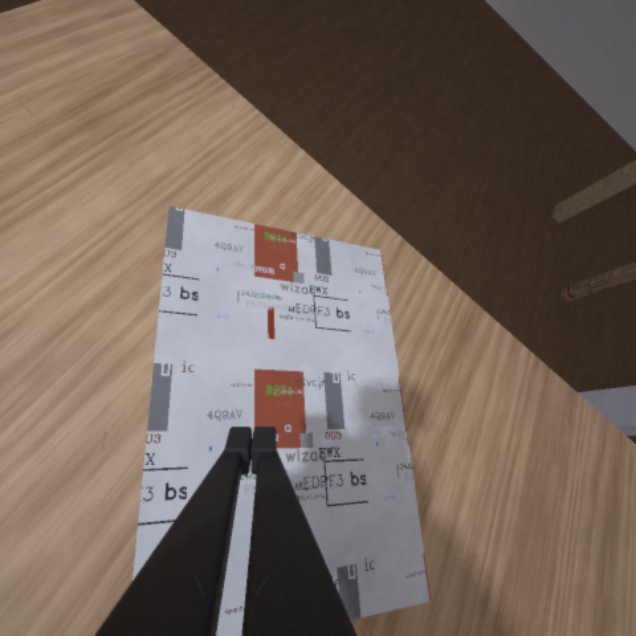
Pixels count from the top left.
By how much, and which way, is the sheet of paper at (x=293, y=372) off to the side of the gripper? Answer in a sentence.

Laterally, the sheet of paper at (x=293, y=372) lies away from the gripper tips by 22 millimeters right.

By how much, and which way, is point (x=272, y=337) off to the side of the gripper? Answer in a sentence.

Laterally, point (x=272, y=337) lies away from the gripper tips by 5 millimeters right.

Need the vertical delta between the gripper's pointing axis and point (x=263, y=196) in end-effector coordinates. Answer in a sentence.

In the wrist view, the vertical jog that puts the tool tip in line with point (x=263, y=196) is 114 millimeters up.

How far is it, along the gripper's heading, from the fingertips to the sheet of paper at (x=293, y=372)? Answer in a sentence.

Ignoring sideways offset, the sheet of paper at (x=293, y=372) is ahead of the fingertips along the gripper's pointing direction by 143 millimeters.

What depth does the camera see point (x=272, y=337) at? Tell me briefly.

The camera sees point (x=272, y=337) at a depth of 280 millimeters.

